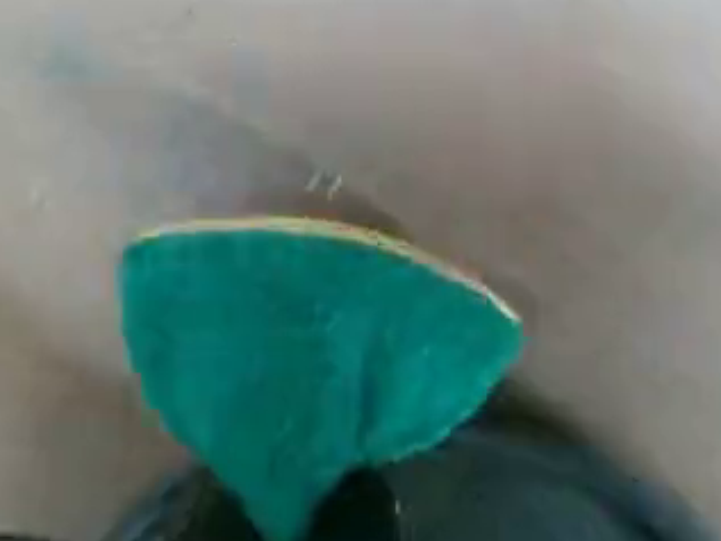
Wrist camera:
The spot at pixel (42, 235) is 0 in above the table.
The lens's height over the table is 7 in.
